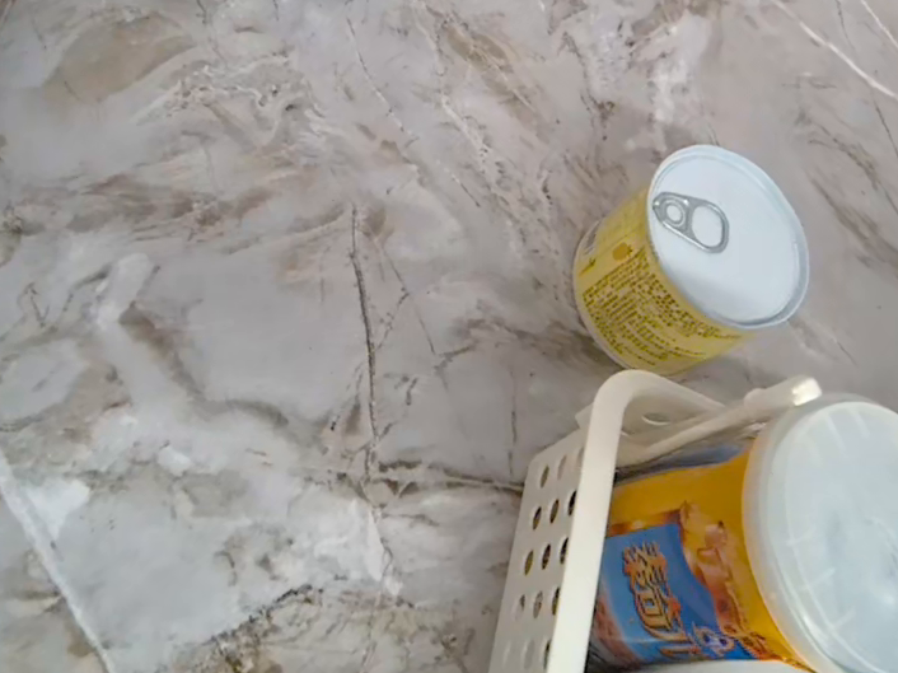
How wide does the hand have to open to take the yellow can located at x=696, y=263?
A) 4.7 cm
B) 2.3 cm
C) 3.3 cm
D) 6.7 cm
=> D
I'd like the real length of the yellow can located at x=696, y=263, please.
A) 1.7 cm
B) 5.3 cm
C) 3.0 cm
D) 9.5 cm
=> D
